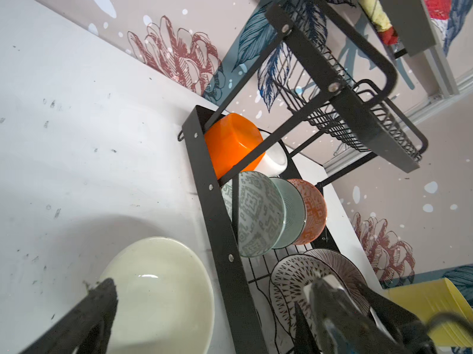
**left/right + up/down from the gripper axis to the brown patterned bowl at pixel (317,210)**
right: 19.1 cm, then down: 12.9 cm

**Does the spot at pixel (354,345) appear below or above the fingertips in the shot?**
below

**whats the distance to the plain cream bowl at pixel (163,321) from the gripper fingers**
~17.3 cm

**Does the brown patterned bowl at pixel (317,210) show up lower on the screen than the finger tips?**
no

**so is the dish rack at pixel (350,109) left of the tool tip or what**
no

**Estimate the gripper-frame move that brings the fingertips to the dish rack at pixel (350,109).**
right: 12.1 cm, then up: 5.6 cm, then forward: 11.4 cm

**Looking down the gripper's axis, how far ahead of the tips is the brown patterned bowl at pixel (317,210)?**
~22.7 cm

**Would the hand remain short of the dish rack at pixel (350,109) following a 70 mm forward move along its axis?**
yes

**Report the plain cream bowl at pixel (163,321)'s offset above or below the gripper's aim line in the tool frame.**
down: 15.0 cm

